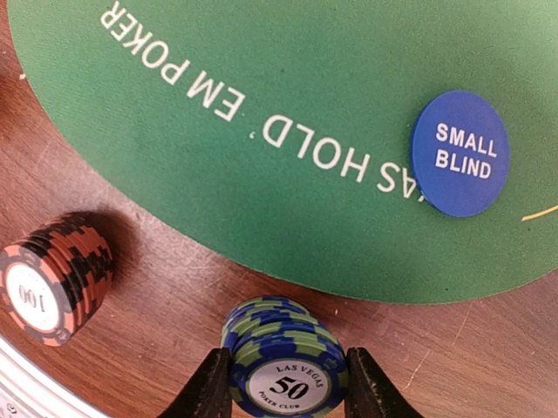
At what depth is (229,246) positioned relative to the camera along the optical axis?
104mm

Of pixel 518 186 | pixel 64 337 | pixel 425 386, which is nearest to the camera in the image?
pixel 64 337

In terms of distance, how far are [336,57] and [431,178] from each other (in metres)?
0.055

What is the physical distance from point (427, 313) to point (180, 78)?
0.138 metres

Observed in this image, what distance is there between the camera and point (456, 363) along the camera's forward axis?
12.4cm

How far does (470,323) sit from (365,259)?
74 millimetres

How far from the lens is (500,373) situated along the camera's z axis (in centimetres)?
12.9

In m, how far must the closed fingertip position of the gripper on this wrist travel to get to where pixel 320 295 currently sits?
0.031

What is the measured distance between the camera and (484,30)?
0.089 m

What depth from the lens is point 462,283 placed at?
4.36 inches

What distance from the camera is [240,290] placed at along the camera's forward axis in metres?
0.110

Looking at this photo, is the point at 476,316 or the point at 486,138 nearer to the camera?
the point at 486,138

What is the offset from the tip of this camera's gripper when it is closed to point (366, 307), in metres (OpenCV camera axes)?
(0.032, -0.013, 0.021)

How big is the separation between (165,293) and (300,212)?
6.3 cm

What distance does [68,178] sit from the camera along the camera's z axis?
99mm

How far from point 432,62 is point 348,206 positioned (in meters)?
0.065

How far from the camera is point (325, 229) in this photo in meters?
0.104

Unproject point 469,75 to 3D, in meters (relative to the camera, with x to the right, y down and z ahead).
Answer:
(0.074, -0.053, 0.094)

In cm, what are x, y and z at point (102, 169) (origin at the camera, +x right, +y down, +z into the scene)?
(-6.8, -1.4, 9.7)

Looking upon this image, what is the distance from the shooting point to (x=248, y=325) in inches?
3.70

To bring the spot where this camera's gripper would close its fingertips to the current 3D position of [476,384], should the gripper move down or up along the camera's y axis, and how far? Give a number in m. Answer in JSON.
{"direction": "down", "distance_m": 0.052}

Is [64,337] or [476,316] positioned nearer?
[64,337]

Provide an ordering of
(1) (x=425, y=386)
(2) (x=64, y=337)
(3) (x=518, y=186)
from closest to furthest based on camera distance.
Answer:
(2) (x=64, y=337)
(3) (x=518, y=186)
(1) (x=425, y=386)

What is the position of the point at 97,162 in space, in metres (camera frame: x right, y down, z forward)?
(-0.071, -0.017, 0.096)

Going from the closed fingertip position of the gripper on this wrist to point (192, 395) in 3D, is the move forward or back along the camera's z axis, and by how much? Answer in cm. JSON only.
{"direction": "back", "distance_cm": 2.9}

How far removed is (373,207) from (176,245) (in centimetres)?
7.4

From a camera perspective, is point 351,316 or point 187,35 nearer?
point 187,35
